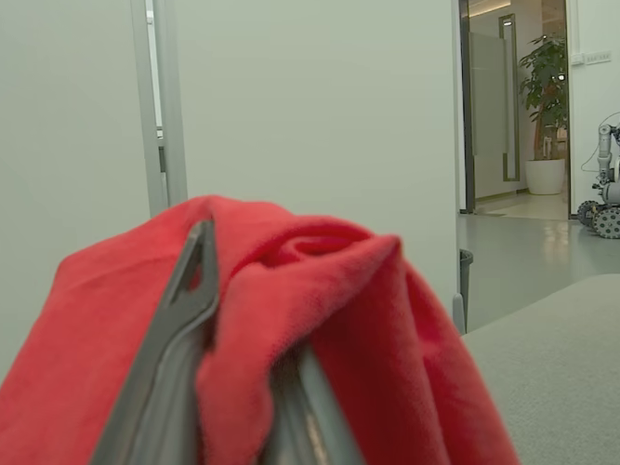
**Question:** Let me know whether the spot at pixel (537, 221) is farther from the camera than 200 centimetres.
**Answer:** yes

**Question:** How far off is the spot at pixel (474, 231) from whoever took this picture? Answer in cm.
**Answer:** 389 centimetres

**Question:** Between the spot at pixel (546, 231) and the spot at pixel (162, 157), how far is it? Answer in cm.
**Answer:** 356 centimetres

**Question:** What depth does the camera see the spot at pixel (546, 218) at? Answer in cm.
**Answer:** 421 centimetres

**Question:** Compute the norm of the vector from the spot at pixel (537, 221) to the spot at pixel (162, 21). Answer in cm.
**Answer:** 392 centimetres

